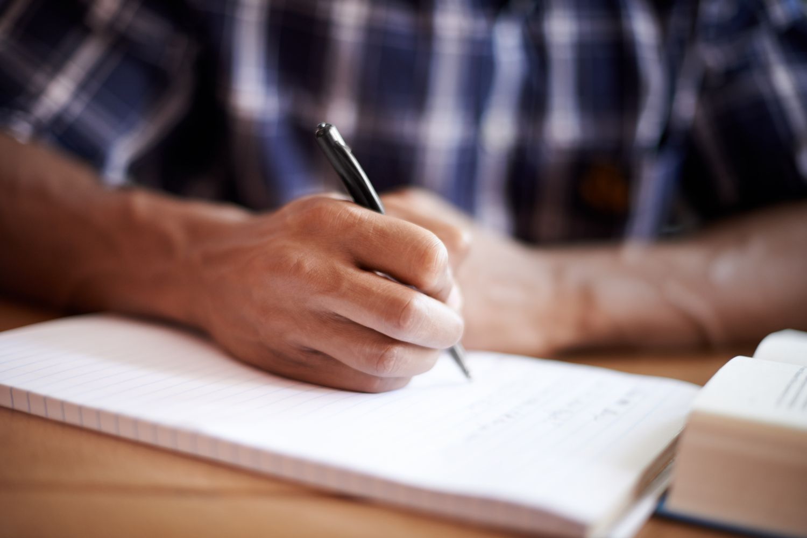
the metallic pen barrel depth value: 39.2 cm
Distance (the metallic pen barrel at pixel (363, 193), the surface at (78, 93)): 27.6 cm
real distance the surface at (110, 1) to the surface at (174, 249): 20.9 cm
front-most of the surface at (78, 93), the surface at (174, 249): the surface at (174, 249)
further back: the surface at (64, 461) or the surface at (110, 1): the surface at (110, 1)
